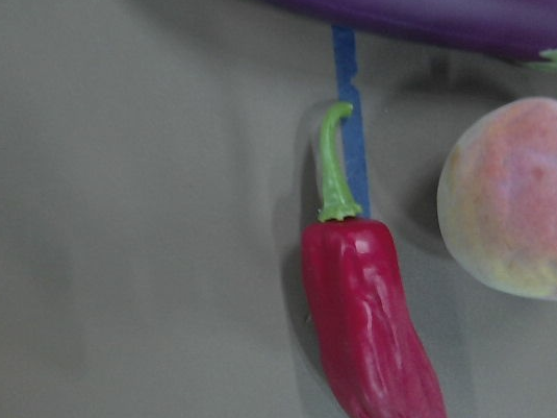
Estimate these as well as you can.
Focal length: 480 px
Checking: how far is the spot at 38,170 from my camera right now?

About 19.1 cm

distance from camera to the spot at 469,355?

About 22.5 cm

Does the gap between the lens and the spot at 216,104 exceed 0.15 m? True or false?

True

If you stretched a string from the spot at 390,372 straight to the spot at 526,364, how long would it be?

About 9.5 cm

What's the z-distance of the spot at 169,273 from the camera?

About 20.2 cm

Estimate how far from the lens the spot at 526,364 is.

About 23.0 cm

